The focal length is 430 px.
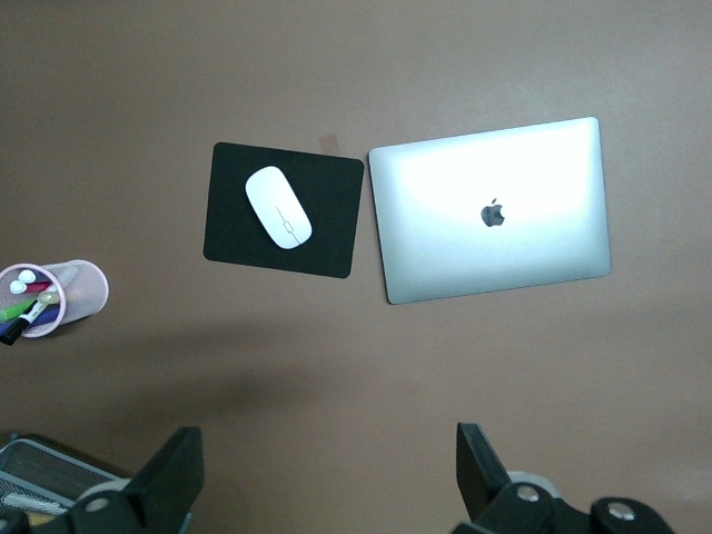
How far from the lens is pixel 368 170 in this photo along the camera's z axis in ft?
1.894

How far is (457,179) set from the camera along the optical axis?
1.866 feet

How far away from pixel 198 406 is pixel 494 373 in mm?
423

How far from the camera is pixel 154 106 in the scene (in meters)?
0.578

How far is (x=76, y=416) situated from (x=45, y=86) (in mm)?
467

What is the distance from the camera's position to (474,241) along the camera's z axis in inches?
22.69

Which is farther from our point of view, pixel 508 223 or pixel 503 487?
pixel 508 223

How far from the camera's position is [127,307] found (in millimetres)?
608

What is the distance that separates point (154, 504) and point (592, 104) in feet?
2.091

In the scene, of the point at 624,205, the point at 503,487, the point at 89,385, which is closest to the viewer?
the point at 503,487

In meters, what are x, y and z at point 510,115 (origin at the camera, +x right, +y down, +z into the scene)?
(0.198, -0.206, 0.564)

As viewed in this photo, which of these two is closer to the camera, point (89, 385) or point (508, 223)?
point (508, 223)

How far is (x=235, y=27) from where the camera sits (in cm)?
56.4

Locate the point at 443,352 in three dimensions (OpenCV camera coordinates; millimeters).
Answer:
(116, 111, 598)

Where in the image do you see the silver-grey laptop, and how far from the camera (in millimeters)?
(490, 213), 572 millimeters

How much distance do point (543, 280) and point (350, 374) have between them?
11.52 inches

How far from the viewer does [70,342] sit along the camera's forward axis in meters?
0.615

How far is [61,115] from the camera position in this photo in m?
0.583
